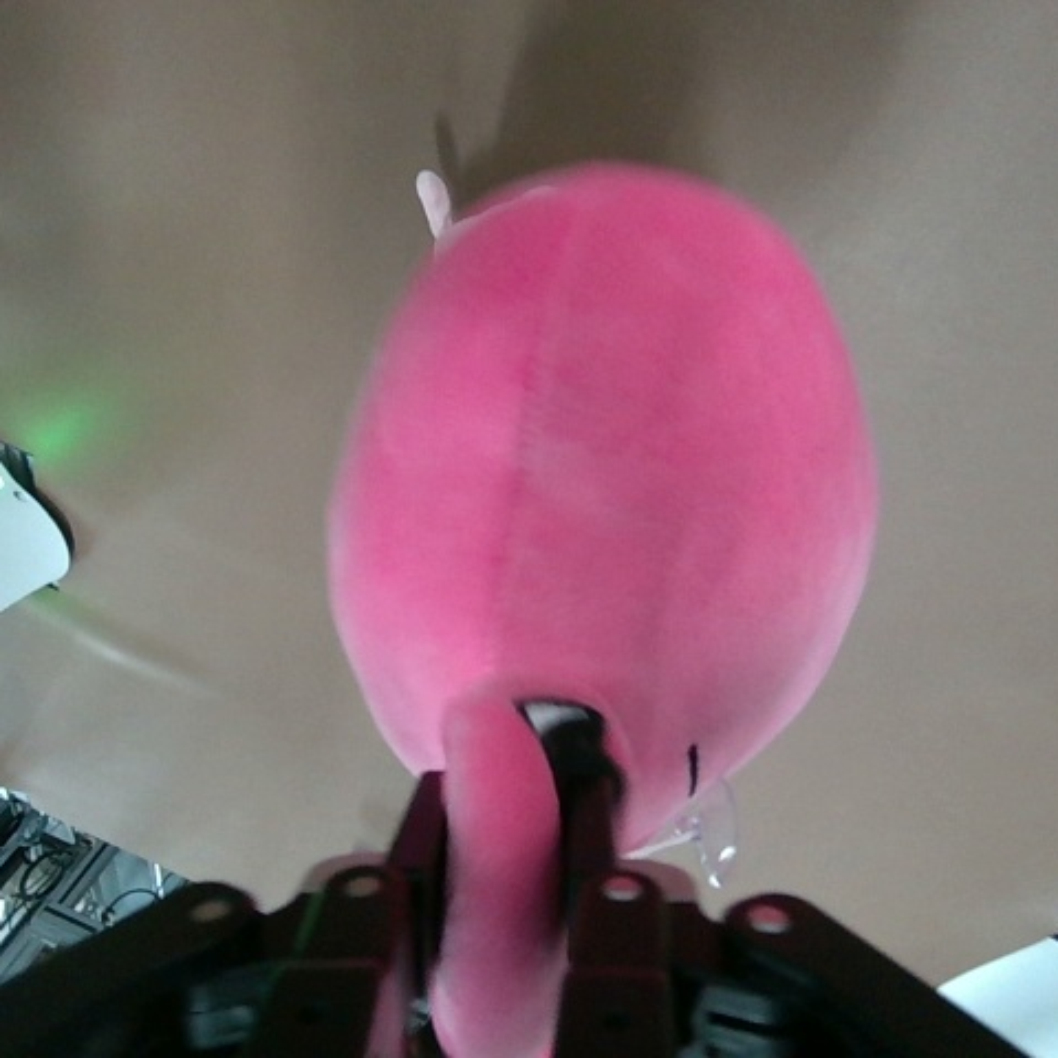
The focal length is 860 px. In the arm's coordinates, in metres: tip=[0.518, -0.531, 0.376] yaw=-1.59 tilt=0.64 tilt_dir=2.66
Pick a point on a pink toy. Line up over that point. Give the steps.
Pink toy: at (607, 501)
Where the gripper would land: (766, 247)
Offset right in the image ≈ 0.002 m
Offset up in the image ≈ 0.047 m (measured parallel to the ground, though from here the point appears below the landing spot)
Image right, in the arm's axes = (cos(yaw), sin(yaw)) = (cos(-1.59), sin(-1.59)) = (-0.019, -1.000)
Image up, in the arm's axes = (-sin(yaw), cos(yaw)) = (1.000, -0.019)
Move = offset right × image right + offset up × image up = 0.002 × (-0.019, -1.000) + 0.047 × (1.000, -0.019) = (0.047, -0.003) m
Goal = tip + move = (0.518, -0.531) + (0.047, -0.003) = (0.565, -0.534) m
Distance to move = √(0.047² + (-0.003)²) = 0.047 m
Lined up already (within 0.02 m)? 0.047 ≥ 0.02, so no
